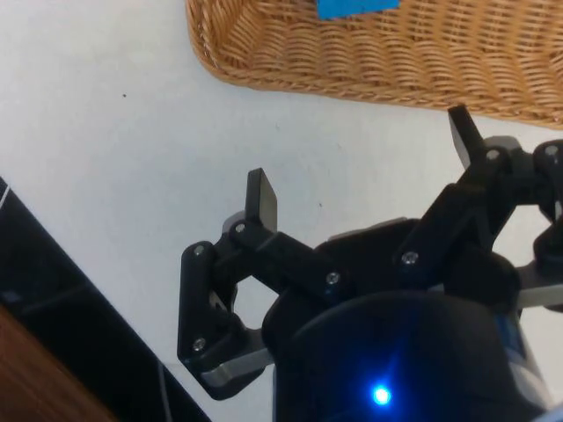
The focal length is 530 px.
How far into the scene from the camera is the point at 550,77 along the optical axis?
0.386 m

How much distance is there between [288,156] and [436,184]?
13.8 cm

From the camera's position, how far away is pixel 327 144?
47.2 centimetres

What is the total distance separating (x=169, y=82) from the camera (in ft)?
1.454

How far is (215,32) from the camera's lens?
1.156ft

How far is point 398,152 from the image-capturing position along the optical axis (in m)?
0.473

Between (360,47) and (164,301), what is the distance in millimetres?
390

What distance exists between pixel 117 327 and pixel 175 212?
1.012ft

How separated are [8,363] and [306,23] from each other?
2.245ft

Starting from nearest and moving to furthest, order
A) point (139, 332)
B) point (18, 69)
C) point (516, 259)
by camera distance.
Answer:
point (18, 69), point (516, 259), point (139, 332)

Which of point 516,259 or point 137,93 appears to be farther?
point 516,259

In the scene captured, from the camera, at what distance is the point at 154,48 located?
0.425 meters

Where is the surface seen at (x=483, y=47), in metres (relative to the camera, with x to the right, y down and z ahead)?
(0.145, -0.125, 0.391)

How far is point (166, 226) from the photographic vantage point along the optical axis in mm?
552

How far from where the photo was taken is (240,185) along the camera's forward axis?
509mm

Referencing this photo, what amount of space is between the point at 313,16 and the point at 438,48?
0.304ft

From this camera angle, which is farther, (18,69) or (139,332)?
(139,332)

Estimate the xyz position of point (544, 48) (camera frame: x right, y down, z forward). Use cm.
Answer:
(18.7, -12.4, 38.8)

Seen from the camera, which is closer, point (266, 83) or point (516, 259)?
point (266, 83)

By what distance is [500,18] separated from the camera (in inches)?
14.82

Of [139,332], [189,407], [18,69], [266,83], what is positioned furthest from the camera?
[189,407]

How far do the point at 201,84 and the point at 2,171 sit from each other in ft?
0.747

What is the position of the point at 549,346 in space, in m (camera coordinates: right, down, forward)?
(0.317, 0.151, 0.644)
